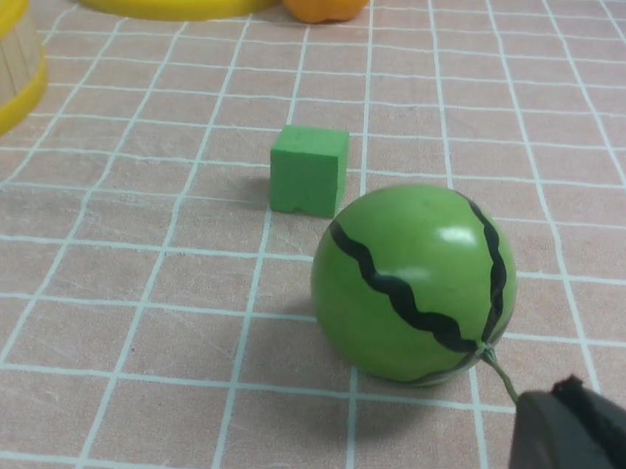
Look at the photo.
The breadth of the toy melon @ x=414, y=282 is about 7.3 cm.
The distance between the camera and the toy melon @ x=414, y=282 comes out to 22.3 cm.
